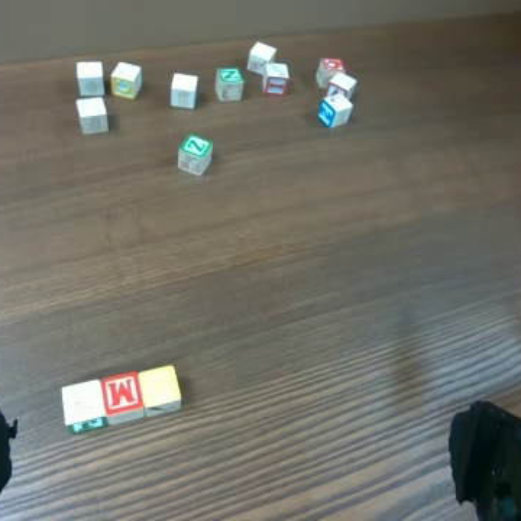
By how much should the gripper move forward to bring its tips level with the yellow-faced cube located at (x=157, y=378)?
A. 0.113 meters
B. 0.229 meters
C. 0.943 meters
D. 0.465 meters
Answer:
B
can u tell if the yellow-faced cube located at (x=157, y=378) is left or right of gripper
A. left
B. right
Answer:
A
